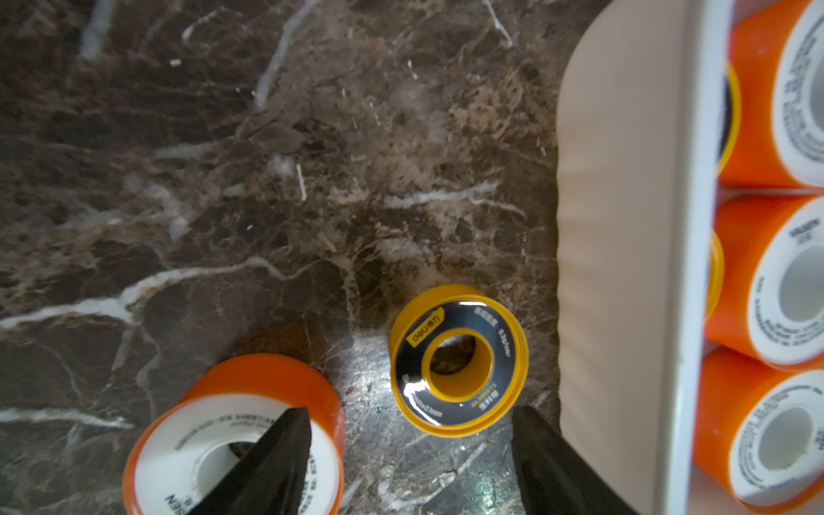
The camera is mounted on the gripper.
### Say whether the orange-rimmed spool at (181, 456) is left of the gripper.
yes

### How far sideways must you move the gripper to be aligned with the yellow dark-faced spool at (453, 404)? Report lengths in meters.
0.018 meters right

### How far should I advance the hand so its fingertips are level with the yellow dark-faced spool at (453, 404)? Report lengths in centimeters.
1.6 centimeters

